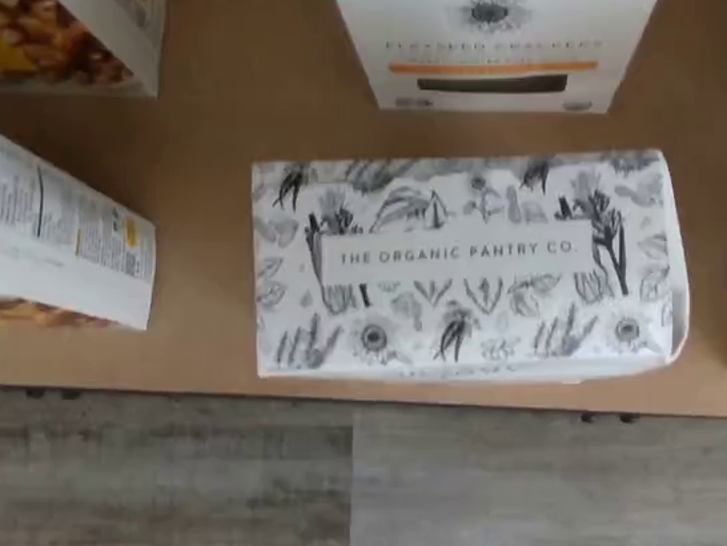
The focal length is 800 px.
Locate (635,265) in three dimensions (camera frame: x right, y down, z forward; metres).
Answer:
(0.075, -0.002, 0.219)

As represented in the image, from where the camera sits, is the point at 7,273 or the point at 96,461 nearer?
the point at 7,273

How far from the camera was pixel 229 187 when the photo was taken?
0.437m

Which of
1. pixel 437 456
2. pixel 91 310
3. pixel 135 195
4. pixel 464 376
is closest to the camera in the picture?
pixel 464 376

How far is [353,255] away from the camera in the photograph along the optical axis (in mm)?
233

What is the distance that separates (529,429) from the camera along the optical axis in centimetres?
47.0

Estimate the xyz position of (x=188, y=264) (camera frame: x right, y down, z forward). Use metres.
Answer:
(-0.094, -0.005, 0.433)

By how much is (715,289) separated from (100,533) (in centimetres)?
38.0

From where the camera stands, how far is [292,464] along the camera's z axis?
0.485 m

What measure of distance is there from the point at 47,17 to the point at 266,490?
0.283 m

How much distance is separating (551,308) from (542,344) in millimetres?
11

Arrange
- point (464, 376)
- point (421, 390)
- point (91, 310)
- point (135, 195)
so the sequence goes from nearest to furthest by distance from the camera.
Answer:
point (464, 376) → point (91, 310) → point (421, 390) → point (135, 195)

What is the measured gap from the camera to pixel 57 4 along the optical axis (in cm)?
34.5

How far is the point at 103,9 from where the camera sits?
38.1cm

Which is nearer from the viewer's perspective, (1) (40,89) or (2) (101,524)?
(1) (40,89)

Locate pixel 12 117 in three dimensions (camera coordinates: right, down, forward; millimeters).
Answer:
(-194, -86, 458)

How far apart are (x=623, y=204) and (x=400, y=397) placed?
21.7cm

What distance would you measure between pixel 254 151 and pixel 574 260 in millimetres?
254

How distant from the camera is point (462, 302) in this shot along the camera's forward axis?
22.7cm

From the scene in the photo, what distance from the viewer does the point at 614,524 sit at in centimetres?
45.4

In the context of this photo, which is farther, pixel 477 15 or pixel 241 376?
pixel 241 376

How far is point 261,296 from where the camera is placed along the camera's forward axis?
238 mm

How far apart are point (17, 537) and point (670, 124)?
1.477ft
